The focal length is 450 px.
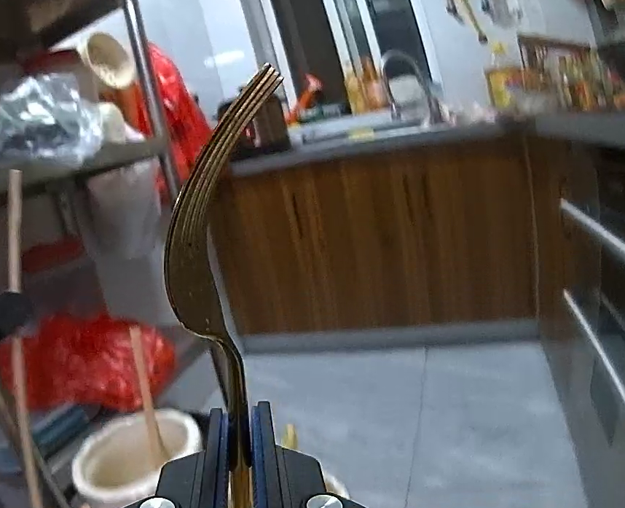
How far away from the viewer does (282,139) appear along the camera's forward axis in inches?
69.47

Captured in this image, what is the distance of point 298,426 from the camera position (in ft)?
4.339

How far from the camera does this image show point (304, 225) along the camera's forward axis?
1637 millimetres

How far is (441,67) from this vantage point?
1851mm

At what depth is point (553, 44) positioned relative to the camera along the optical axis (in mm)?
841

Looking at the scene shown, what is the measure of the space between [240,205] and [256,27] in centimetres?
97.8

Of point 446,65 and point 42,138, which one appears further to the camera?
point 446,65

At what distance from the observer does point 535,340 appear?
151.7 centimetres

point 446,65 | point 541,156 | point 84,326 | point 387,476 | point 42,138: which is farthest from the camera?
point 446,65

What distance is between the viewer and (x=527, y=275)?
1467mm

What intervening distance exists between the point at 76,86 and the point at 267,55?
1.597 m

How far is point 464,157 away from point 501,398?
0.774m

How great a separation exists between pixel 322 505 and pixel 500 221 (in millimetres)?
1525

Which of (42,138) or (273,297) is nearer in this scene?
(42,138)

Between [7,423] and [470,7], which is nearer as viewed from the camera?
[7,423]

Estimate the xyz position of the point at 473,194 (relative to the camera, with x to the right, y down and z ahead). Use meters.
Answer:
(0.546, -0.210, 1.448)

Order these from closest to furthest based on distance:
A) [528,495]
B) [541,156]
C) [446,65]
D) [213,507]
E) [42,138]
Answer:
1. [213,507]
2. [42,138]
3. [528,495]
4. [541,156]
5. [446,65]

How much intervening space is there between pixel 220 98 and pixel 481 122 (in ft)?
3.874

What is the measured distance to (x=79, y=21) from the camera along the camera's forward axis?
2.820 feet

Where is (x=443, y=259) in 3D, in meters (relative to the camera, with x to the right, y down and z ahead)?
(0.463, 0.012, 1.534)

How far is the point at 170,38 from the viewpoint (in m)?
1.670

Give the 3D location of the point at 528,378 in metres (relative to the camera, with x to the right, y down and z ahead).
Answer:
(0.723, 0.378, 1.313)

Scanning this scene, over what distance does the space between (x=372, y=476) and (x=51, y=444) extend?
2.642 feet
